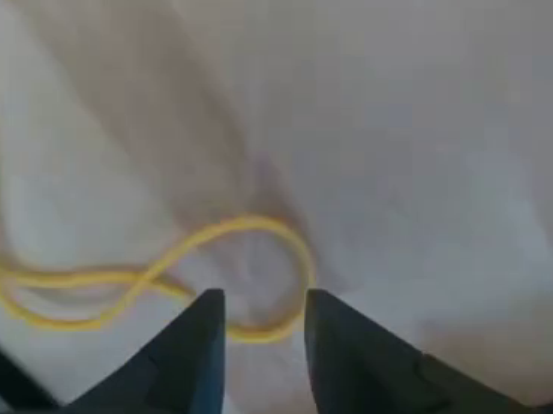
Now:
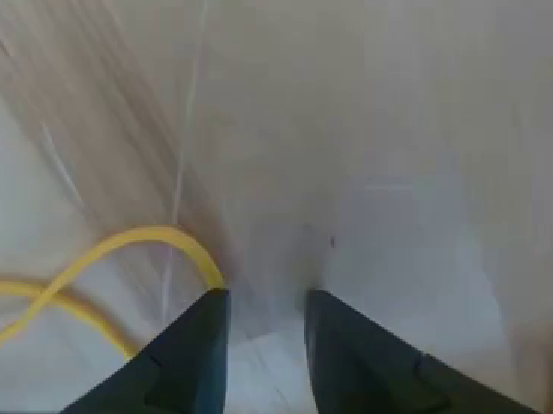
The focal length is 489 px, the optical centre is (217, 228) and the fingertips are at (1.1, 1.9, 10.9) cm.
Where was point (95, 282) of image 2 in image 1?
[187, 269]
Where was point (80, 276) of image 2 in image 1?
[174, 264]
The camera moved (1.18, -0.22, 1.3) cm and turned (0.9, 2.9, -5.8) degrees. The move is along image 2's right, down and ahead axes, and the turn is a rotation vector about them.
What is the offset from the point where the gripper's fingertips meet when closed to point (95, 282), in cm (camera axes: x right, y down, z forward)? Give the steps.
Match in image 1: (187, 269)
Lens distortion: small
Corrected for the turn = (187, 269) rotated by (-0.9, -2.9, 5.8) degrees = (158, 272)
Disparity in x = 158 - 95 = 63 px
Pixels from centre = 158 - 217 = -59 px
Depth = (focal length · move right - pixels from centre · move ahead) / disparity = (489 · 1.18 - (-59) · 1.3) / 63 = (577.02 - (-76.7)) / 63 = 653.72 / 63 = 10.4 cm
Right of the camera = (x - centre x) · depth / focal length = (95 - 217) · 10.4 / 489 = -2.6 cm
Down from the camera = (y - centre y) · depth / focal length = (282 - 228) · 10.4 / 489 = 1.1 cm
From the fingertips = (right, down, depth) - fingertips = (-2.6, 1.1, 10.4) - (1.1, 1.9, 10.9) = (-3.7, -0.8, -0.5) cm
If I closed now, would that point be between the fingertips? maybe
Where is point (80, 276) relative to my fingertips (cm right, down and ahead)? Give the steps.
Match in image 1: (174, 264)
Lens distortion: small
Corrected for the turn = (174, 264) rotated by (-0.9, -2.9, 5.8) degrees = (145, 266)
Disparity in x = 145 - 80 = 65 px
Pixels from centre = 145 - 217 = -72 px
Depth = (focal length · move right - pixels from centre · move ahead) / disparity = (489 · 1.18 - (-72) · 1.3) / 65 = (577.02 - (-93.6)) / 65 = 670.62 / 65 = 10.3 cm
Right of the camera = (x - centre x) · depth / focal length = (80 - 217) · 10.3 / 489 = -2.9 cm
Down from the camera = (y - centre y) · depth / focal length = (276 - 228) · 10.3 / 489 = 1.0 cm
From the fingertips = (right, down, depth) - fingertips = (-2.9, 1.0, 10.3) - (1.1, 1.9, 10.9) = (-4.0, -0.9, -0.6) cm
If I closed now, would that point be between the fingertips? maybe
